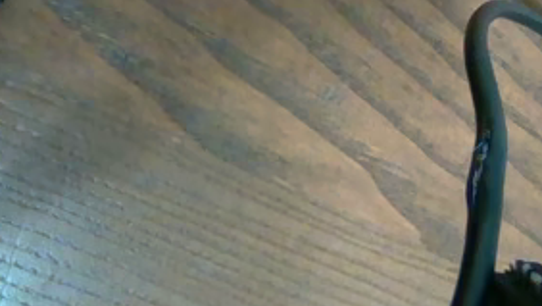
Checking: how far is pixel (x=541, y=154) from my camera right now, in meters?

Around 0.214 meters.

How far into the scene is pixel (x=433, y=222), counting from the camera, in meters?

Its depth is about 0.202 meters.

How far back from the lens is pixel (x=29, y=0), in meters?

0.130 meters, roughly.

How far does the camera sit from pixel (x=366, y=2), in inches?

6.6 inches or so.

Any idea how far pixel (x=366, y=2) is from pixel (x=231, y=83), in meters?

roughly 0.043 meters

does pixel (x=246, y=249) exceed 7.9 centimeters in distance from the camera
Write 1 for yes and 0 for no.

1

